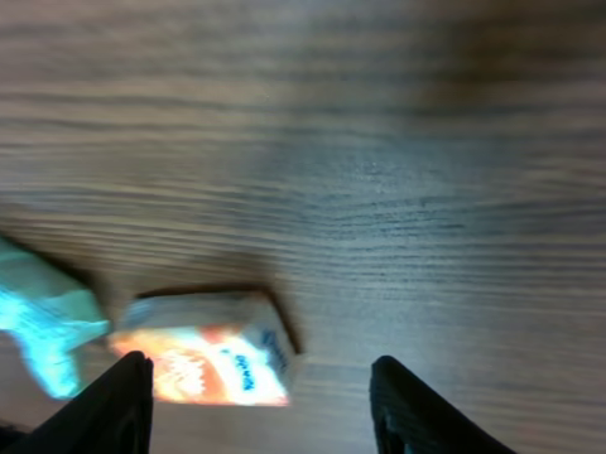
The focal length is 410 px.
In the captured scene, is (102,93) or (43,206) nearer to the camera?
(102,93)

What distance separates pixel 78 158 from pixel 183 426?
8.49 inches

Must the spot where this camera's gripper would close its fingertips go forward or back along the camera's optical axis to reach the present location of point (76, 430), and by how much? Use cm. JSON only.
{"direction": "back", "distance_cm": 3.6}

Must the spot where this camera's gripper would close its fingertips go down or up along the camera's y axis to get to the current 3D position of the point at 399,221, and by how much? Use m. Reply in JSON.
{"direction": "up", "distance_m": 0.036}

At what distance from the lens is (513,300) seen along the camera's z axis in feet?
0.47

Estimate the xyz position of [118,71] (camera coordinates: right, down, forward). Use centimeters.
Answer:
(-5.8, -4.9, 12.3)

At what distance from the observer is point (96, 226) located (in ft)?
0.56

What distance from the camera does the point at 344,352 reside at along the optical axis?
18.5 centimetres

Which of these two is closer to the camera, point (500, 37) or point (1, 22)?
point (500, 37)

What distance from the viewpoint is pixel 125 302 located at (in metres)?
0.20

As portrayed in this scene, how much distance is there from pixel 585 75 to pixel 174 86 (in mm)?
107

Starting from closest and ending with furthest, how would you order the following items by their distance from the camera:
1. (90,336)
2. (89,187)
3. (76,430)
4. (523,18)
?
(76,430)
(523,18)
(89,187)
(90,336)

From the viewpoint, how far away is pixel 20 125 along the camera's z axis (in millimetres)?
145

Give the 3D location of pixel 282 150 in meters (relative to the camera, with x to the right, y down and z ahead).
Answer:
(-0.007, -0.024, 0.128)

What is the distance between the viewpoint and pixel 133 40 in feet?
0.38

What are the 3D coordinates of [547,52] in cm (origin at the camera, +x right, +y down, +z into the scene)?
(5.6, -4.0, 9.7)

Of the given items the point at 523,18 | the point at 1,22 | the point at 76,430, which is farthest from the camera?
the point at 1,22

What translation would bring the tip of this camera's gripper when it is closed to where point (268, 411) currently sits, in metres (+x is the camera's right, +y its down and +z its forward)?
(-0.013, 0.073, 0.143)

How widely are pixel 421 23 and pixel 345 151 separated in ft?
0.13

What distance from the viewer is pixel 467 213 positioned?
0.13 m

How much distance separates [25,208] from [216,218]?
9.4 cm

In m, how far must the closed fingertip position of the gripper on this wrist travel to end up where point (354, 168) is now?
0.07

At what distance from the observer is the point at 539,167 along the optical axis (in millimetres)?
114

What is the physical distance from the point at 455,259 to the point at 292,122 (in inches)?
2.76

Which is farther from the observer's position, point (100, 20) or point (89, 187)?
point (89, 187)

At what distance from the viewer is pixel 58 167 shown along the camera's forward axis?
6.03 inches

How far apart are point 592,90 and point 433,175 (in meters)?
0.04
